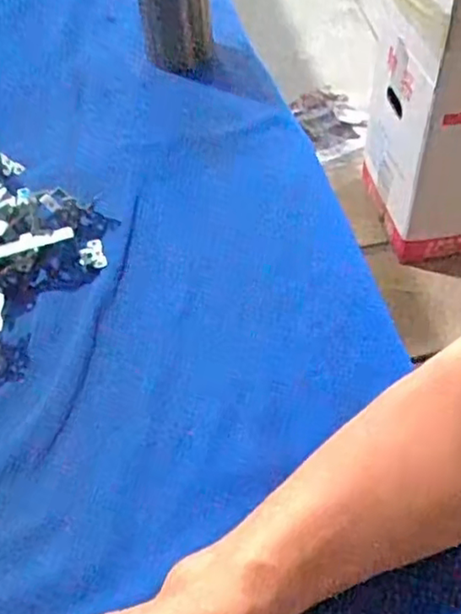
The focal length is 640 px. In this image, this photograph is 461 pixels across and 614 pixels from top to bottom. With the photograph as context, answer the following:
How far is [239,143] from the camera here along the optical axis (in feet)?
1.970

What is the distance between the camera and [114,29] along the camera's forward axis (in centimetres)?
67.6

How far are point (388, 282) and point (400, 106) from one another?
0.341 meters

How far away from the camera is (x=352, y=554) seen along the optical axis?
0.319 metres

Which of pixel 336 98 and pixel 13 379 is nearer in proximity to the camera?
pixel 13 379

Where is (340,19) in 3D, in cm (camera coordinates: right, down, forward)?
(38.7, -100.9, 228.2)

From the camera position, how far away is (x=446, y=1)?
1.014 meters

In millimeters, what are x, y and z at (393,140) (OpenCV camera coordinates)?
(313, -319, 1239)

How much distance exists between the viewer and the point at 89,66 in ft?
2.203

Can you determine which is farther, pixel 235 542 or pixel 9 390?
pixel 9 390

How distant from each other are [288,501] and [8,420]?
206 mm

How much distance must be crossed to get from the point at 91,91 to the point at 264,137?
7.69 inches

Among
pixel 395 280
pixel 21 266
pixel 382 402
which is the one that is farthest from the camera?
pixel 395 280

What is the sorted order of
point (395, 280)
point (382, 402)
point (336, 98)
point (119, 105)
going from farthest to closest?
point (336, 98) → point (395, 280) → point (119, 105) → point (382, 402)

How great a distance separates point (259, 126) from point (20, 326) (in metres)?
0.294

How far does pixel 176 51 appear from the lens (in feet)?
2.298

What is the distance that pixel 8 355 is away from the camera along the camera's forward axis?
46.2 centimetres

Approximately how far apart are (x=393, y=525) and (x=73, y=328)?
0.270 m

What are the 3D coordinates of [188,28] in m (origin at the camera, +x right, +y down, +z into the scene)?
(-0.045, -0.302, 0.704)

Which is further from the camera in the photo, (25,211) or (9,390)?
(25,211)

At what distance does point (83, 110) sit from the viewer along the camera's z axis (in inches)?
26.05

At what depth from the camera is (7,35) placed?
70.2 cm

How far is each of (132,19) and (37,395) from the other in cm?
42.1
